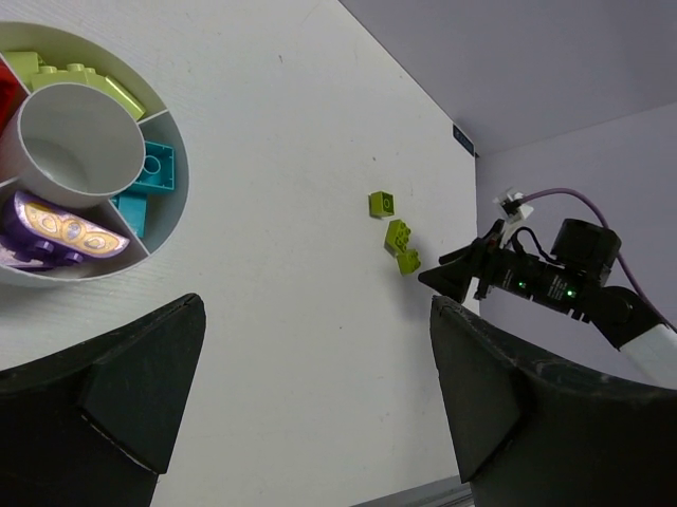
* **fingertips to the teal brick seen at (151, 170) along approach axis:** 14.9 centimetres
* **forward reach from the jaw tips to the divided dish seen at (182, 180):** 14.7 centimetres
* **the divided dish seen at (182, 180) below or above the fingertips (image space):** Above
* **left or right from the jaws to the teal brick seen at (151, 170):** Left
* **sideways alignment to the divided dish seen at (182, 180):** Left: 10.1 centimetres
